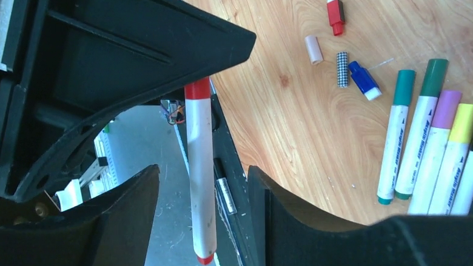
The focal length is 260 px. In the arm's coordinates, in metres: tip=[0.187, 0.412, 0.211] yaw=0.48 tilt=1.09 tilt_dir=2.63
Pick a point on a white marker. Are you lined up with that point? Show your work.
White marker: pixel (454, 159)
Spot straight below the gripper: (337, 151)
Gap right in the image ≈ 0.093 m
Gap up in the image ≈ 0.000 m
Image right, in the arm's axes = (cos(yaw), sin(yaw)) = (cos(0.48), sin(0.48)) = (0.887, 0.462)
Image up, in the arm's axes = (-sin(yaw), cos(yaw)) = (-0.462, 0.887)
Move = gap right * image right + gap up * image up = 0.093 * (0.887, 0.462) + 0.000 * (-0.462, 0.887) = (0.082, 0.043) m
Goal = tip + move = (0.187, 0.412) + (0.082, 0.043) = (0.269, 0.455) m
Distance to move = sqrt(0.082^2 + 0.043^2) = 0.093 m
Lined up (within 0.02 m)? 0.093 >= 0.02, so no
